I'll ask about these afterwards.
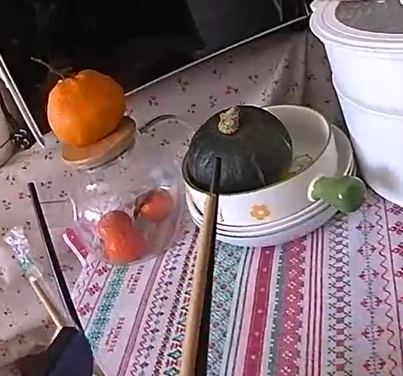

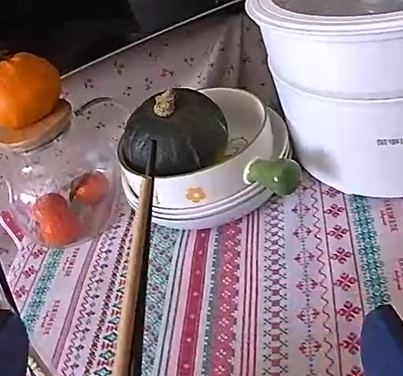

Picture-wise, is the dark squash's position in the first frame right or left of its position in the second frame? Right
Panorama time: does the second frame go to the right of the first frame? Yes
